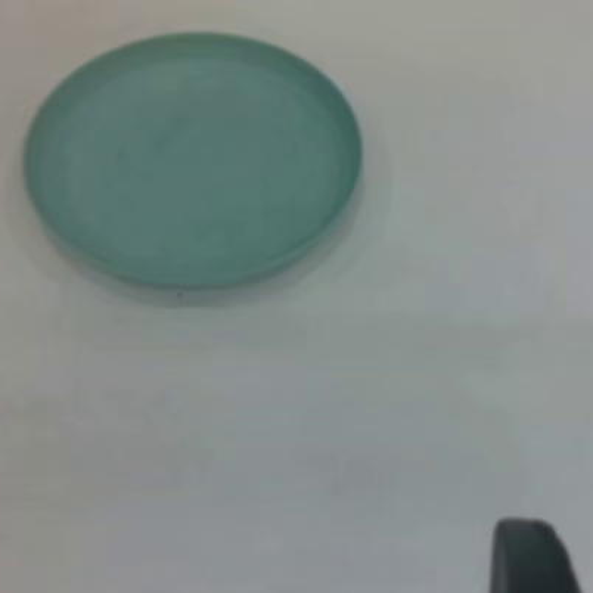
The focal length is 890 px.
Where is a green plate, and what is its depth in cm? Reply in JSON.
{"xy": [191, 155], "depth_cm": 55.8}
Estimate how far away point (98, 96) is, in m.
0.577
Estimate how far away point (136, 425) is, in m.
0.473
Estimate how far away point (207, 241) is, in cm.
52.6
